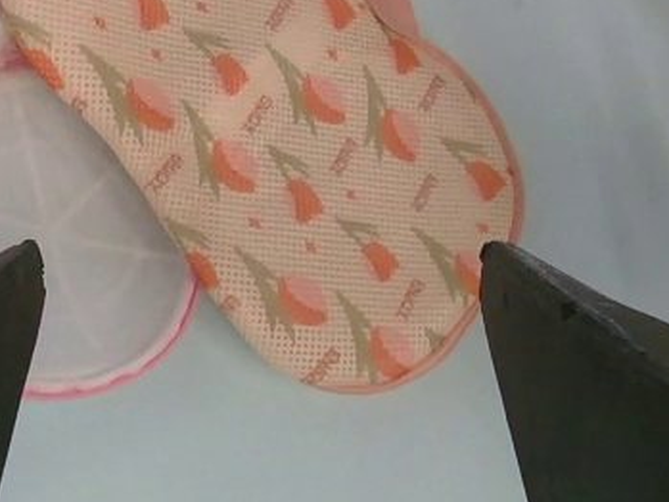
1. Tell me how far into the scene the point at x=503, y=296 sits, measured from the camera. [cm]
14.1 cm
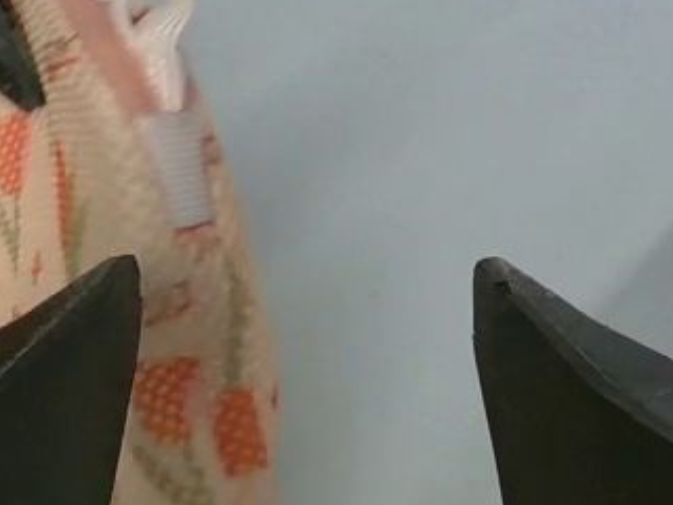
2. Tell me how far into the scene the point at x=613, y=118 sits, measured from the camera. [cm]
55.3 cm
